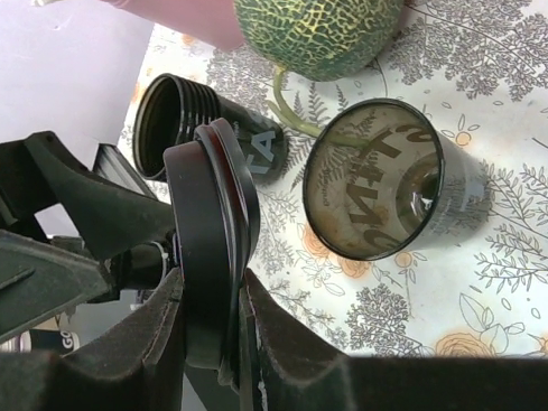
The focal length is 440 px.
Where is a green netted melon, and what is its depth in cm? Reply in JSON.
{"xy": [317, 8], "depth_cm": 27.4}
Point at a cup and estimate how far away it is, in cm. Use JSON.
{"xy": [391, 187], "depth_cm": 31.2}
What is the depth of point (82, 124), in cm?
76.7
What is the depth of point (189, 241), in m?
0.122
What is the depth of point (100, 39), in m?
0.707
